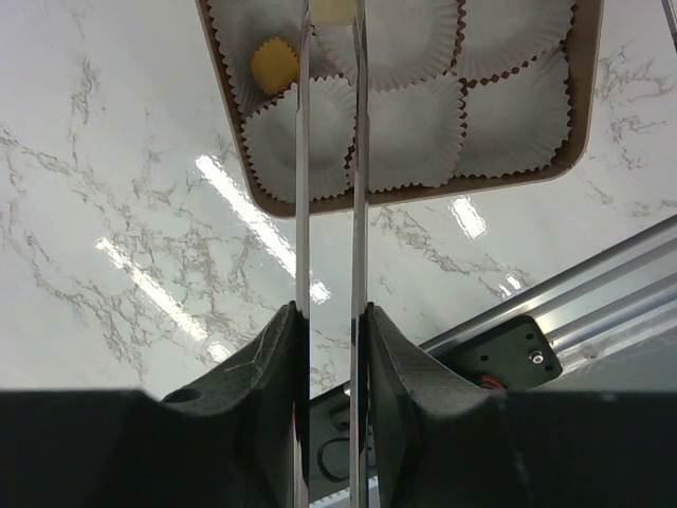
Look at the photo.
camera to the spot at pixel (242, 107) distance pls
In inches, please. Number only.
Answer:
8.9
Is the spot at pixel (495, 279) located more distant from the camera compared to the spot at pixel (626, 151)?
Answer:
Yep.
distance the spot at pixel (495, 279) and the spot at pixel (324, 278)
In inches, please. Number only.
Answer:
5.2
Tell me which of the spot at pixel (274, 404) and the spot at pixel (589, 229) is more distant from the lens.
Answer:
spot at pixel (589, 229)
